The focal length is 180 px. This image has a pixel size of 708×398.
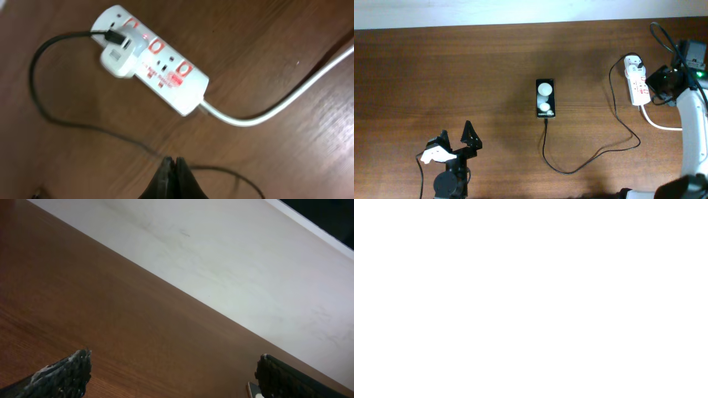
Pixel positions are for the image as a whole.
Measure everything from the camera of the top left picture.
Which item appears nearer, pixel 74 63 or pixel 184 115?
pixel 184 115

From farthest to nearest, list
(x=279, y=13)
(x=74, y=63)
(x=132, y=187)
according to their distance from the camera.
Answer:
(x=74, y=63)
(x=132, y=187)
(x=279, y=13)

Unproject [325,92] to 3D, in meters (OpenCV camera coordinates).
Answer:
(0.217, -0.008, 0.256)

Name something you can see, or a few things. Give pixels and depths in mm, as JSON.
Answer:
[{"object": "white socket strip", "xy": [160, 61], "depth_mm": 270}, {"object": "white plug adapter", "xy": [118, 58], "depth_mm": 248}]

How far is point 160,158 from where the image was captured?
30.0cm

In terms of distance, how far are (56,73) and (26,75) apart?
2.78 inches

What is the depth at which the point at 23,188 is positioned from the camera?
35.4 cm

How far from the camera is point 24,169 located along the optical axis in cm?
35.3

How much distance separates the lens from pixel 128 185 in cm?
31.1

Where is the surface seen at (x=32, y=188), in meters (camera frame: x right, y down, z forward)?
(-0.281, 0.175, 0.349)

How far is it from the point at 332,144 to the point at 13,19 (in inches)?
23.59

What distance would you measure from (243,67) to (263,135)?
10.8cm

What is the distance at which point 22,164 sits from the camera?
13.92 inches

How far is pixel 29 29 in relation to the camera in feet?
1.141

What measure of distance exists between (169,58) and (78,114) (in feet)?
0.662

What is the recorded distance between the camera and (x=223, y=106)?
0.919 feet

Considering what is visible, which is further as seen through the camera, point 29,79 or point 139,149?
point 29,79

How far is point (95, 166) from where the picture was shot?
1.057 feet
